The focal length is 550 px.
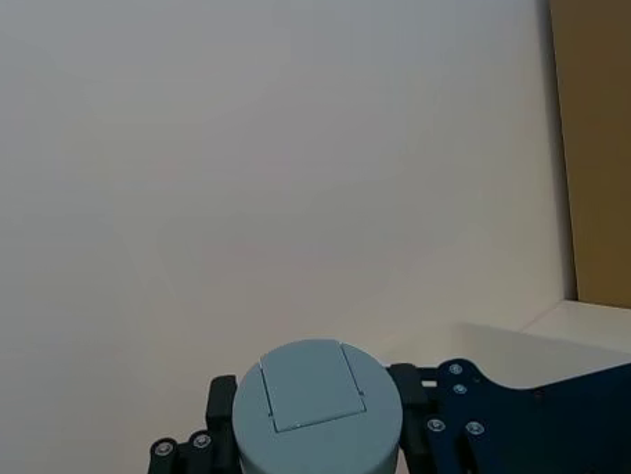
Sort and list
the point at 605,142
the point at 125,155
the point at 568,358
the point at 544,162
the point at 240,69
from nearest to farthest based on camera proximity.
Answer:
the point at 125,155 → the point at 240,69 → the point at 568,358 → the point at 605,142 → the point at 544,162

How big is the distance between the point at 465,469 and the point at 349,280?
1.479ft

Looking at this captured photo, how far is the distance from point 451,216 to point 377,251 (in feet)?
0.456

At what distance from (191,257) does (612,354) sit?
394 millimetres

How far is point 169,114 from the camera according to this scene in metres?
0.463

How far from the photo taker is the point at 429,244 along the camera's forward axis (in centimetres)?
68.8

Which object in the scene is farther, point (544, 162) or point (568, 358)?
point (544, 162)

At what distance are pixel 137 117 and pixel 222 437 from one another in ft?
1.124

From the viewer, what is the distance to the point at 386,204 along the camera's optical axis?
637 mm

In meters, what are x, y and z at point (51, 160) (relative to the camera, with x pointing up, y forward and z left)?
(0.059, 0.406, 0.202)

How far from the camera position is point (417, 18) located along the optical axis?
648 mm

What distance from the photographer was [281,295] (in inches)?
21.67

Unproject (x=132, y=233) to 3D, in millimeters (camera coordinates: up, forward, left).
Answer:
(3, 450, 153)

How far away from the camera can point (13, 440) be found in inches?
15.80

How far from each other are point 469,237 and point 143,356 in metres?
0.461

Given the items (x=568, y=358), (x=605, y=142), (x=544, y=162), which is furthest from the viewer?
(x=544, y=162)

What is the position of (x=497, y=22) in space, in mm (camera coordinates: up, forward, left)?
(296, 749, -252)

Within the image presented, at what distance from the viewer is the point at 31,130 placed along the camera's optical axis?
39.5 centimetres

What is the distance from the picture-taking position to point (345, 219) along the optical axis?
598 millimetres

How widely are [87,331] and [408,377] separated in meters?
0.330

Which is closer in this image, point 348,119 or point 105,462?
point 105,462

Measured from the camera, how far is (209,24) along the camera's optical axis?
0.480m
